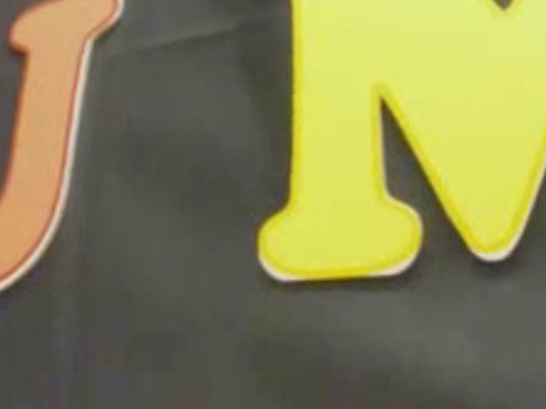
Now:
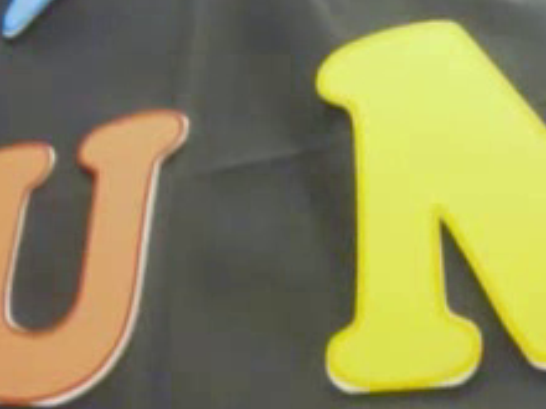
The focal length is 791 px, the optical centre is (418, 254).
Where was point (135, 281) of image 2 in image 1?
[64, 165]
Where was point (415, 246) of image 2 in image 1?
[354, 125]
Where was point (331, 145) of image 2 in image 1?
[269, 19]
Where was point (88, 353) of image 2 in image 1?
[15, 242]
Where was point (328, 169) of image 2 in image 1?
[265, 45]
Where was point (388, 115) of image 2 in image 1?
out of view
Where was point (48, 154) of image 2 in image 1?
out of view
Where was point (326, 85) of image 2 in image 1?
out of view
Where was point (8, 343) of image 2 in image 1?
out of view
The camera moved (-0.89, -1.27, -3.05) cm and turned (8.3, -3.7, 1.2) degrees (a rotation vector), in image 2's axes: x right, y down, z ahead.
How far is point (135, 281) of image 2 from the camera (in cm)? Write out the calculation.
In image 1: (64, 165)
Lens distortion: too large to triangulate
Depth by eye: about 67.6 cm
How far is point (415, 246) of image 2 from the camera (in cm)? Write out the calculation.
In image 1: (354, 125)
Lens distortion: too large to triangulate
Depth by eye: about 58.7 cm
